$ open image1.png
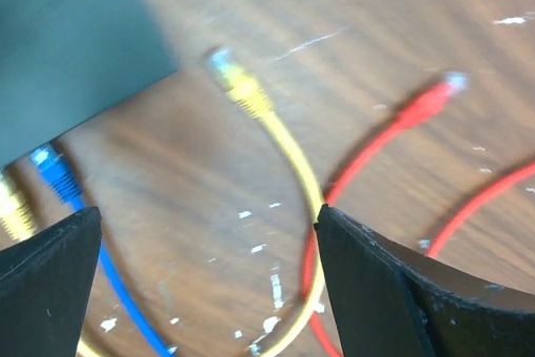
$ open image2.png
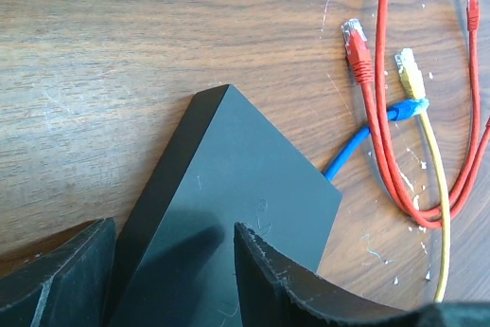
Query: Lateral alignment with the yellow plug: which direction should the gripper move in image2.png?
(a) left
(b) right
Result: b
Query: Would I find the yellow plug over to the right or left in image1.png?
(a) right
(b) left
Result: b
